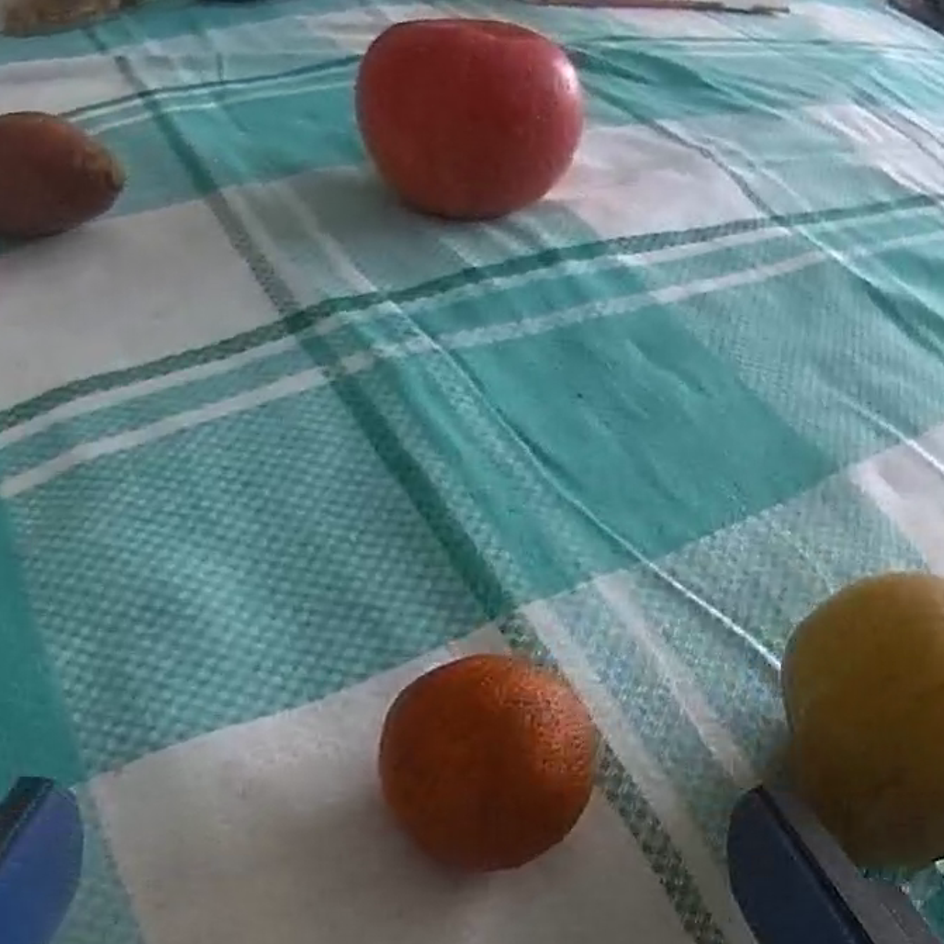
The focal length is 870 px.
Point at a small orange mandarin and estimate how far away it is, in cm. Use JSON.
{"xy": [491, 764], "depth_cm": 11.8}
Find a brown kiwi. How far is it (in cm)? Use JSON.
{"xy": [33, 170], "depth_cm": 22.0}
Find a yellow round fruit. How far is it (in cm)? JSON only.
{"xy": [916, 715], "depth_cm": 11.1}
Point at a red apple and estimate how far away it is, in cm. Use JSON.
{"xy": [470, 114], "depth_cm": 21.8}
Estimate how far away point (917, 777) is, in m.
0.111
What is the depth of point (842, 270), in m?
0.249
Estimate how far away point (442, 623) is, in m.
0.160
